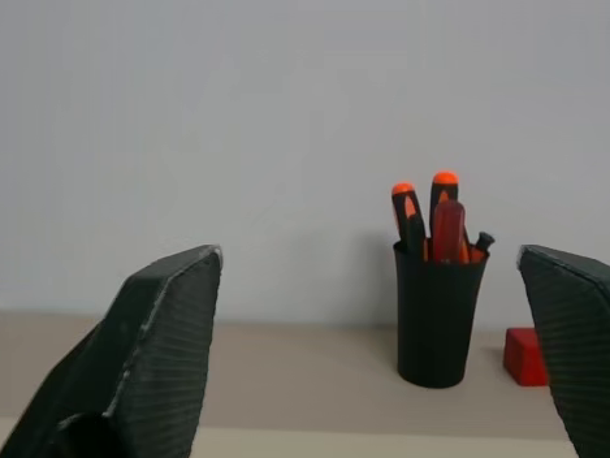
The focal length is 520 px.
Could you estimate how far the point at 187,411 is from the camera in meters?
0.08

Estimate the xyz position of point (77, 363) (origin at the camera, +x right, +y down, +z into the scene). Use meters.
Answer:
(-0.028, 0.016, 0.064)

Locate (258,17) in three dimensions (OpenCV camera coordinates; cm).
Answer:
(-4.4, -20.0, 48.0)

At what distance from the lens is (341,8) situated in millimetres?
477

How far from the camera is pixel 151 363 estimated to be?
0.07 meters

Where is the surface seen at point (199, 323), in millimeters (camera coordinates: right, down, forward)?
(-18, 16, 90)

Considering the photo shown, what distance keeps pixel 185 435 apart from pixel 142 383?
20mm

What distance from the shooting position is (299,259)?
0.52 meters

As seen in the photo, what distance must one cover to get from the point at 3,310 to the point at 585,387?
0.59 metres

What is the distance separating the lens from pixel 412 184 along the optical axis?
504 millimetres

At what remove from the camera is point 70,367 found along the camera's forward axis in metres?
0.06

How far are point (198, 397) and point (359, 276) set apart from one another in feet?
1.44

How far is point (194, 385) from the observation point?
3.37 inches

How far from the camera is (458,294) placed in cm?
40.6

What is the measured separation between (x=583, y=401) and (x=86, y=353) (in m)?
0.07

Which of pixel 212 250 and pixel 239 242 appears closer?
pixel 212 250

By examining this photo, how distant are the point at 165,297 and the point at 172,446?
2.1 cm

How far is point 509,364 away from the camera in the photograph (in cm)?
45.3

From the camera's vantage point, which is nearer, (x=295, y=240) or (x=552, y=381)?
(x=552, y=381)

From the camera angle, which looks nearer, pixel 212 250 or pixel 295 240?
pixel 212 250

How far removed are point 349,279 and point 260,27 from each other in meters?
0.26
